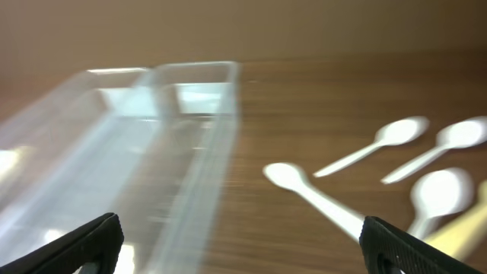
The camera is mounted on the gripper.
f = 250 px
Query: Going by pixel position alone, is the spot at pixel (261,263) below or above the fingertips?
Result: below
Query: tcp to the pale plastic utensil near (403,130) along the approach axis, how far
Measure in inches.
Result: 9.7
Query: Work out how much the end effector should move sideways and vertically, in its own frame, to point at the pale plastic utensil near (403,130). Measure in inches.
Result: 8.9 right and 2.5 down
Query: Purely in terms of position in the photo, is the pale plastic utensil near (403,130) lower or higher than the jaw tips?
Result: higher
